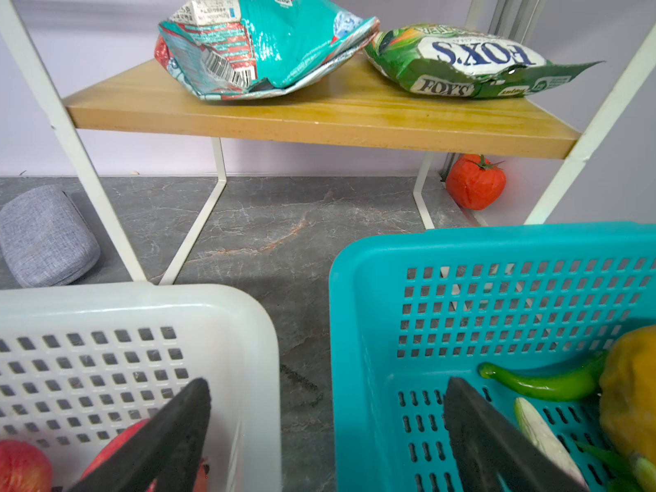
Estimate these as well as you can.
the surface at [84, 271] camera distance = 10.0 inches
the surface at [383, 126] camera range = 5.8 inches
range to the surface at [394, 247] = 6.5 inches
